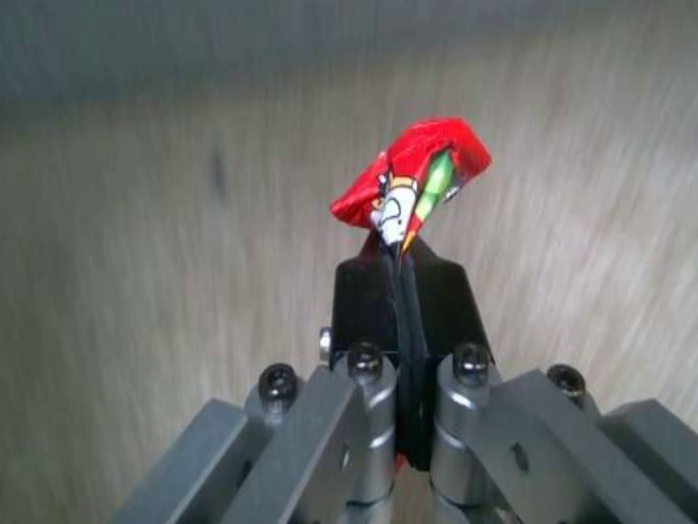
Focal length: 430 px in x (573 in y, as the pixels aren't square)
- measured depth of the spot at pixel [370, 275]: 11.9 cm
- measured depth of the spot at pixel [468, 384]: 9.1 cm
- measured depth of the spot at pixel [459, 400]: 8.9 cm
